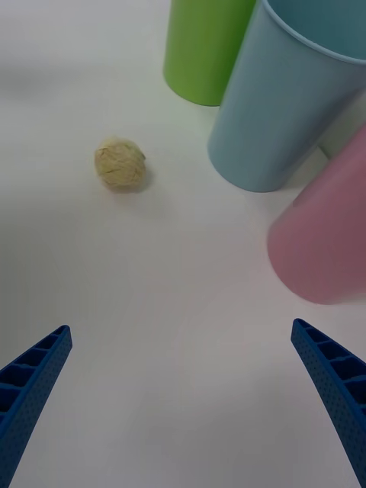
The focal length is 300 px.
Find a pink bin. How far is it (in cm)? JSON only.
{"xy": [322, 245], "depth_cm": 33.0}
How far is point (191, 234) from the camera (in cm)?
41.7
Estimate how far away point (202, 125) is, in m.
0.51
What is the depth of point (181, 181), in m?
0.45
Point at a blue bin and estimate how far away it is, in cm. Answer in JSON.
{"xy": [289, 75], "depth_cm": 30.4}
